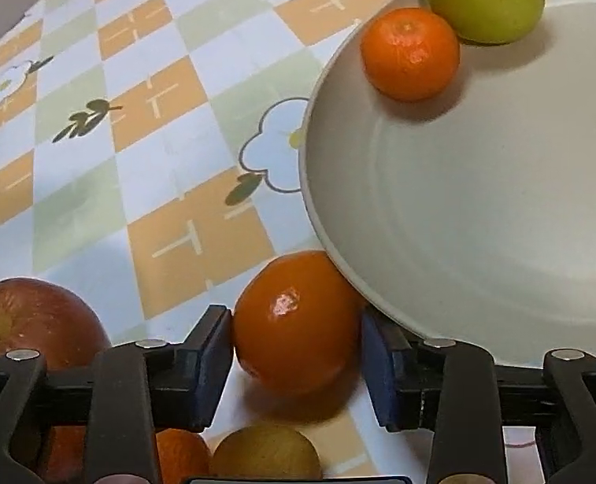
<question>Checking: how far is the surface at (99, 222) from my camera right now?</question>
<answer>Depth: 26 cm.</answer>
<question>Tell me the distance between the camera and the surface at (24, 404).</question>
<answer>It's 8 cm away.</answer>
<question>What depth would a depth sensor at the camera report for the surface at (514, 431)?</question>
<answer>It's about 13 cm away.</answer>
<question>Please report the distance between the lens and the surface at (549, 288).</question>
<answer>The surface at (549, 288) sits about 16 cm away.</answer>
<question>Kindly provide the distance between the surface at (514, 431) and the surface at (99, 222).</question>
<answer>Around 20 cm.</answer>
